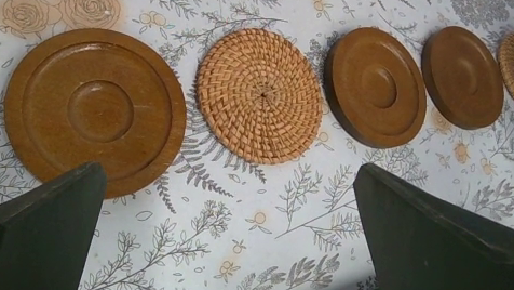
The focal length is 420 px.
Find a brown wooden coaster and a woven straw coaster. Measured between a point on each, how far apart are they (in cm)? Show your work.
Brown wooden coaster: at (93, 96), depth ≈ 26.4 cm
Woven straw coaster: at (259, 91), depth ≈ 31.9 cm
Offset across the image ≈ 10.8 cm
Depth offset = 31.9 − 26.4 = 5.5 cm
Total distance = √(offset across the image² + depth offset²) = √(10.8² + 5.5²) = 12.1 cm
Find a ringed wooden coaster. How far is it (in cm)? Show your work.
Position in the image: (460, 70)
Opposite edges: (439, 32), (486, 126)
Apparent size = √((486 − 439)² + (126 − 32)²) = 105 px
Physical size ≈ 10.6 cm
Distance = focal length × physical size ÷ apparent size = 420 × 10.6 ÷ 105 = 42.4 cm
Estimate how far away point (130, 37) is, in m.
0.279
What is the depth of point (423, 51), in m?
0.419
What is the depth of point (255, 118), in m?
0.312
